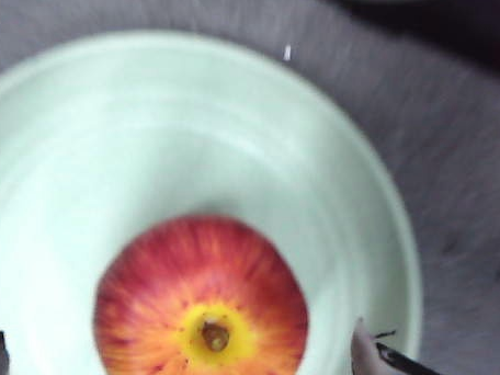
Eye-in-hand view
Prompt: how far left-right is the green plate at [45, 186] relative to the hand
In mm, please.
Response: 59 mm to the left

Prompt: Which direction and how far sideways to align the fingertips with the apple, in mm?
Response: 5 mm to the right

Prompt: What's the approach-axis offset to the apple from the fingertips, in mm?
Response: 12 mm

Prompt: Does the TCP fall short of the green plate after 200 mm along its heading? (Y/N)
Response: N

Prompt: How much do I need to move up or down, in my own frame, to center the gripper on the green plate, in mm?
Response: 22 mm up

